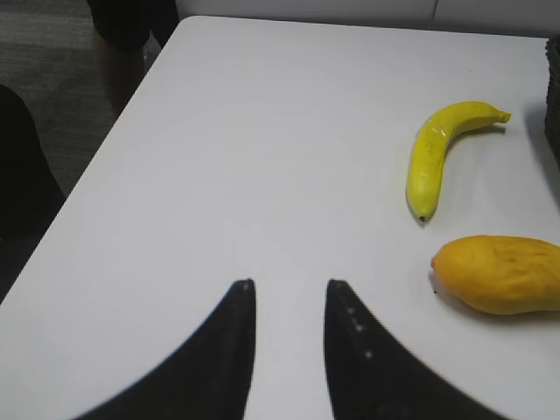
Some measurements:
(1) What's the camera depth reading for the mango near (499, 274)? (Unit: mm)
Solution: 300 mm
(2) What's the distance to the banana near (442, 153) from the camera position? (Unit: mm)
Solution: 404 mm
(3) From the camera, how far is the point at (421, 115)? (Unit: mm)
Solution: 478 mm
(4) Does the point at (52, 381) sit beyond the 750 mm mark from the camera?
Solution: no
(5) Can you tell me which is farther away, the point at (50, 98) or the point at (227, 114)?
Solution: the point at (50, 98)
